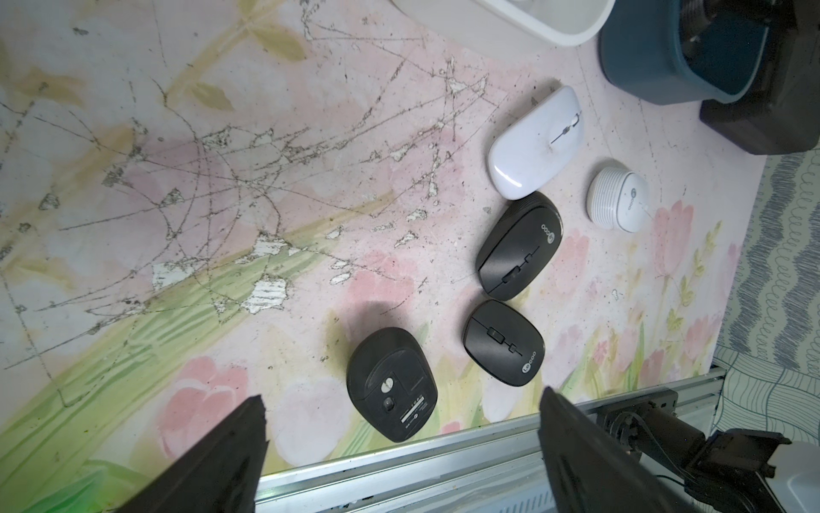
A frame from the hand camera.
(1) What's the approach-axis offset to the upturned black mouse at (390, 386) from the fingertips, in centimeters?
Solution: I'd say 7.7 centimeters.
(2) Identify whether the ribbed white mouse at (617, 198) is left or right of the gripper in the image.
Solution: For the ribbed white mouse at (617, 198), it's right.
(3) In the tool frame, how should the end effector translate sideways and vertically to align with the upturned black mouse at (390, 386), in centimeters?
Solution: Move 0.9 centimeters left and 8.3 centimeters down.
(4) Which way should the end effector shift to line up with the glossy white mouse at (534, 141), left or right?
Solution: From what I can see, right.
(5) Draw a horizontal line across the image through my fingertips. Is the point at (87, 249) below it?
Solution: Nope.
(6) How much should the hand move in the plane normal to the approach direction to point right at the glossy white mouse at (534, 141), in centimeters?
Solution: Move the gripper 10.6 centimeters right and 5.6 centimeters up.
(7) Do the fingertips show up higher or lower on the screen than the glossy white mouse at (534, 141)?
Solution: In the picture, the fingertips appear lower than the glossy white mouse at (534, 141).
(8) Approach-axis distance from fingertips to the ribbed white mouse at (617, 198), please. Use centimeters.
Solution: 21.3 centimeters in the pointing direction.
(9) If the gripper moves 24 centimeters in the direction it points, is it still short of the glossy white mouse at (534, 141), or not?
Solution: nope
